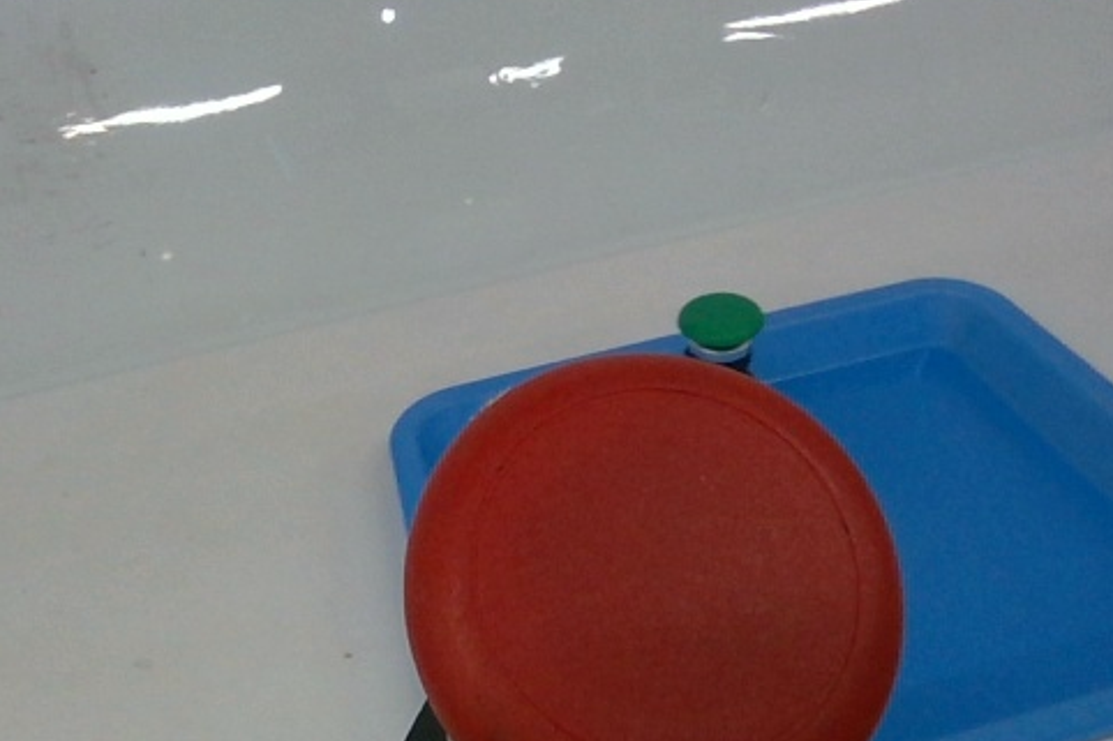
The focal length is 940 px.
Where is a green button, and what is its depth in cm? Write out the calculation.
Pixel: (721, 319)
Edge pixels: (679, 312), (755, 338)
Span in pixels = sqrt((755 - 679)^2 + (338 - 312)^2) = 80 px
Real span: about 3.6 cm
Distance = focal length * real span / span in pixels = 940 * 3.6 / 80 = 42.3 cm
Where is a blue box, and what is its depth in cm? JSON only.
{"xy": [1005, 423], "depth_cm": 45.1}
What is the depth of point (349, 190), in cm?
59.0
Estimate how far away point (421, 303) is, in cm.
61.0
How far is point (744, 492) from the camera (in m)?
0.068
